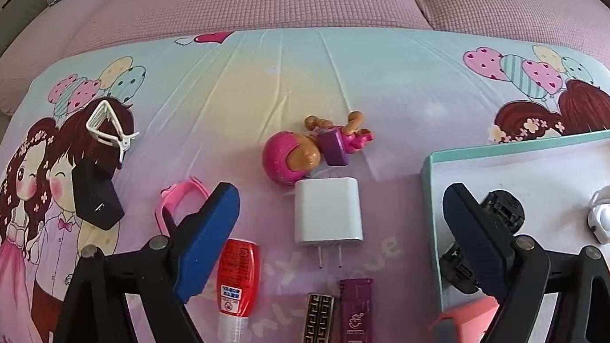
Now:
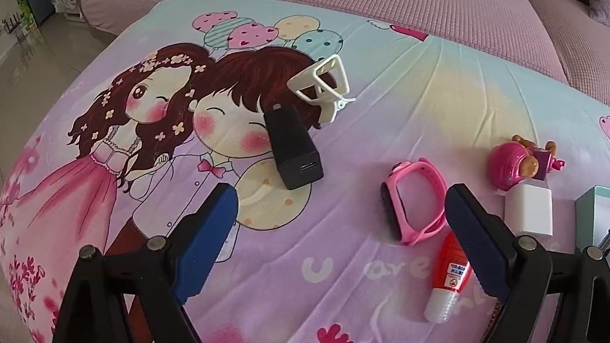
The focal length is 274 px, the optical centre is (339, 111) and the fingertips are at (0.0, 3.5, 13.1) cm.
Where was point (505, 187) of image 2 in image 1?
[290, 186]
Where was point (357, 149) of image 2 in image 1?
[146, 180]
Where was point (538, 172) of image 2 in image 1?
[324, 159]
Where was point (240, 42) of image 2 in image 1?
[75, 104]
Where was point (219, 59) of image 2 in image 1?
[61, 126]
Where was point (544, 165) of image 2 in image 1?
[335, 148]
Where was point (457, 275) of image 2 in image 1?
[230, 297]
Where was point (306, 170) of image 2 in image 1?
[101, 212]
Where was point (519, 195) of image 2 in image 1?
[300, 195]
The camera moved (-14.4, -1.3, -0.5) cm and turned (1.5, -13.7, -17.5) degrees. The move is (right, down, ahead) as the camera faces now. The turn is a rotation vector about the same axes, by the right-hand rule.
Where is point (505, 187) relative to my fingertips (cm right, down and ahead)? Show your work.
In image 1: (290, 186)
Lens distortion: too large to triangulate
Depth ~ 19.2 cm
Right of the camera ~ 13.9 cm
Down from the camera ~ 6.4 cm
From the fingertips = (right, down, depth) - fingertips = (13.9, 6.4, 19.2) - (0.0, 3.5, 13.1) = (13.9, 2.9, 6.1) cm
Between the fingers? no
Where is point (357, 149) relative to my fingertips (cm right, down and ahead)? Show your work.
In image 1: (146, 180)
Lens distortion: too large to triangulate
Depth ~ 22.6 cm
Right of the camera = (x - centre x) * depth / focal length = (357 - 339) * 22.6 / 274 = 1.5 cm
Down from the camera = (y - centre y) * depth / focal length = (149 - 111) * 22.6 / 274 = 3.1 cm
From the fingertips = (right, down, depth) - fingertips = (1.5, 3.1, 22.6) - (0.0, 3.5, 13.1) = (1.5, -0.4, 9.5) cm
Between the fingers? no
